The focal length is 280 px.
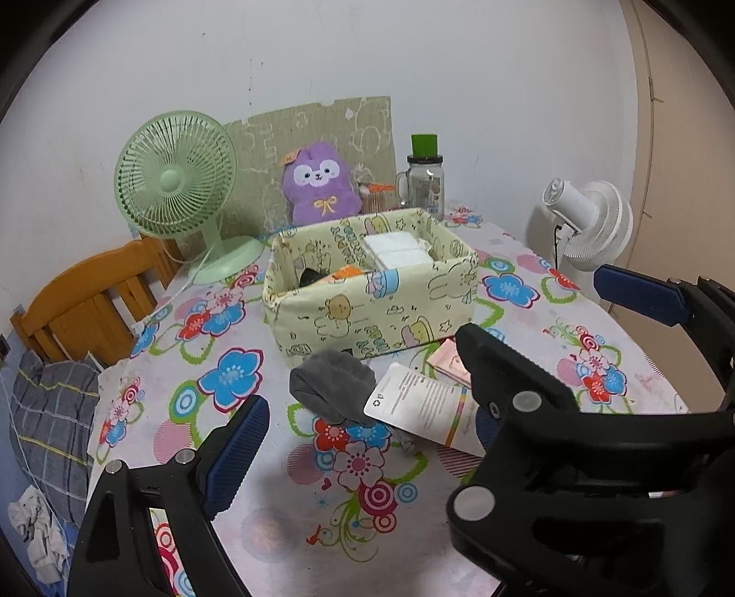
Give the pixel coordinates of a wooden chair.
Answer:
(87,302)

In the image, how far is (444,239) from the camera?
0.957ft

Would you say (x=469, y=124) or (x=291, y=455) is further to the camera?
(x=469, y=124)

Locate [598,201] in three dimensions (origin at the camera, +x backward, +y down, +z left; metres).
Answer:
(-0.547, -0.337, -0.641)

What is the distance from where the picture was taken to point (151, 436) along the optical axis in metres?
0.225

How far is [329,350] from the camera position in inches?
9.55

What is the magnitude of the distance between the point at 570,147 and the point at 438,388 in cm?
94.0

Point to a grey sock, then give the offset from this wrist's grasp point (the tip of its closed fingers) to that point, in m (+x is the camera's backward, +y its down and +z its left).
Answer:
(332, 383), offset (-0.091, 0.015, 0.030)

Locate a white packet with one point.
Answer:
[418, 406]

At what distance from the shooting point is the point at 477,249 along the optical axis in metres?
0.455

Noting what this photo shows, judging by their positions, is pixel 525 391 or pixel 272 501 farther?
pixel 272 501

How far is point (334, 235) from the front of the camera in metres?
0.346

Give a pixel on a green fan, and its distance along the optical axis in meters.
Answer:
(179, 188), 0.320 meters

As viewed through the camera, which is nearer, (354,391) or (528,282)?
(354,391)

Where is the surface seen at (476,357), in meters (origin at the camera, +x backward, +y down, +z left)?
(-0.087, 0.012, -0.035)

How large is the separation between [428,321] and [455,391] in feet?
0.239

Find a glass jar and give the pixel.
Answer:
(424, 182)

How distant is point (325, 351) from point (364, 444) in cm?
8.6

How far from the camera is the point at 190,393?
0.890 feet

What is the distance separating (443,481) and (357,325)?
15.0 centimetres

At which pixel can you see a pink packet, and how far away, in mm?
(448, 362), 267 mm

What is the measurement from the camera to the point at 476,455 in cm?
19.5

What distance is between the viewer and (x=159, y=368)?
1.000 ft
